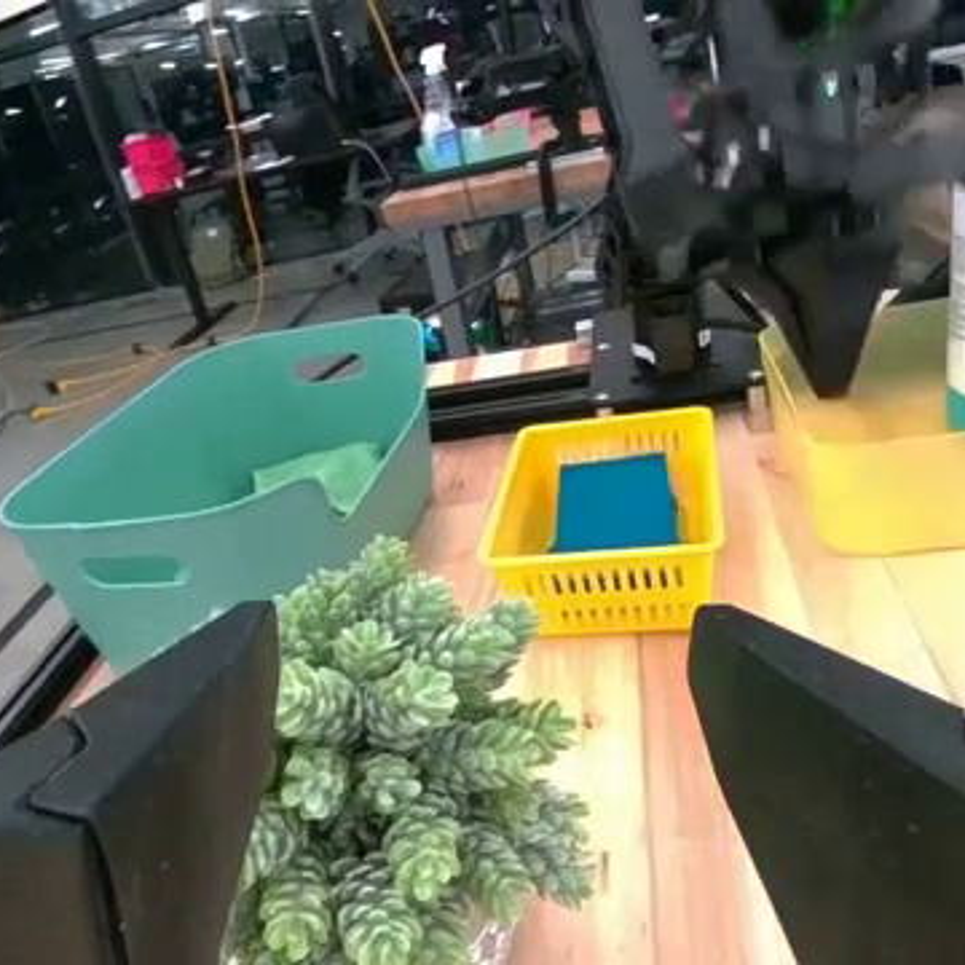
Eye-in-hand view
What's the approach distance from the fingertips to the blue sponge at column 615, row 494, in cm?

36.7 cm.

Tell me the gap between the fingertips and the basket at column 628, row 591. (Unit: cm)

31.5 cm.

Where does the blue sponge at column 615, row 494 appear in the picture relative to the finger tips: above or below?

Above.

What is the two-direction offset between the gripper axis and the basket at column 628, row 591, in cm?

Right 8.9 cm, then down 12.9 cm.

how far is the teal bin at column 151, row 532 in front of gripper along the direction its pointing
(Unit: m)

0.275 m.

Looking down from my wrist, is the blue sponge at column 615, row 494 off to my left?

No.

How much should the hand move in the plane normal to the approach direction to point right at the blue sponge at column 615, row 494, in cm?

Right 10.2 cm, then down 11.5 cm.

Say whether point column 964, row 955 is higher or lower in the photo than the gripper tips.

Lower.

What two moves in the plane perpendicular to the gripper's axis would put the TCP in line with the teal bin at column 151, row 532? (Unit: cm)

Left 13.4 cm, then down 10.0 cm.

